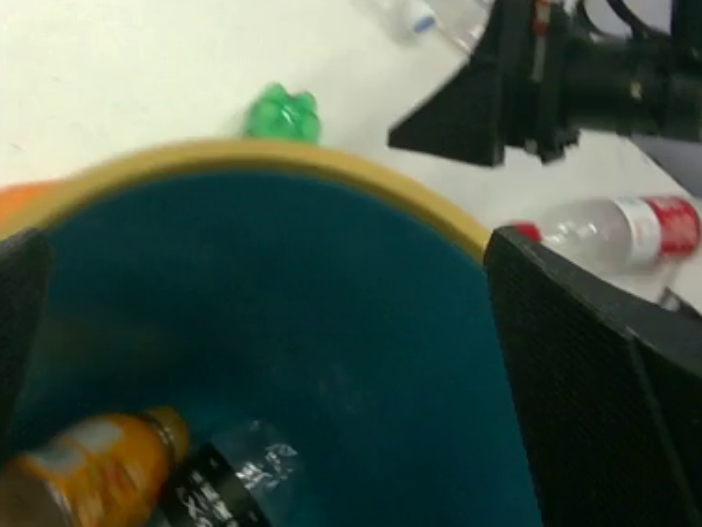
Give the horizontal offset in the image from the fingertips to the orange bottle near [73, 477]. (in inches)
Left 4.1 in.
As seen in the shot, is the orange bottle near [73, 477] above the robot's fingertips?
No.
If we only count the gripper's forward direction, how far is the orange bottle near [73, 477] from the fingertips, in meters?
About 0.041 m.
